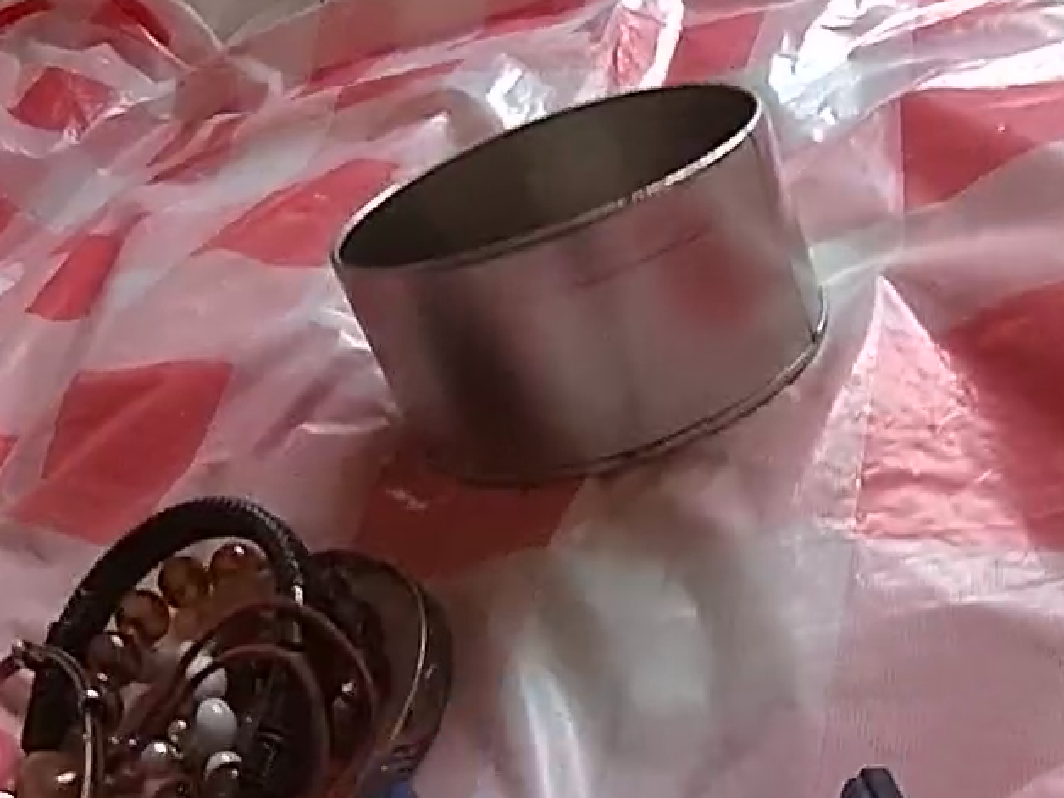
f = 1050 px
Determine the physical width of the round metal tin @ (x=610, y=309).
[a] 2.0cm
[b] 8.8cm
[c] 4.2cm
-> b
